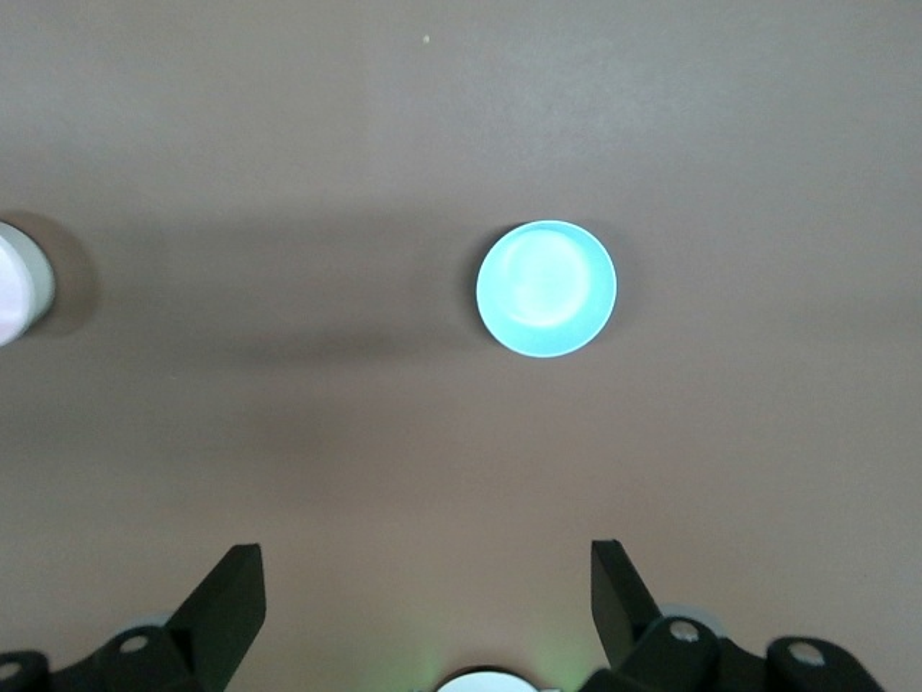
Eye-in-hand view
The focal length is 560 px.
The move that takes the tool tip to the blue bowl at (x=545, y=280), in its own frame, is 8.9 centimeters to the right, 8.1 centimeters up and 36.5 centimeters forward.
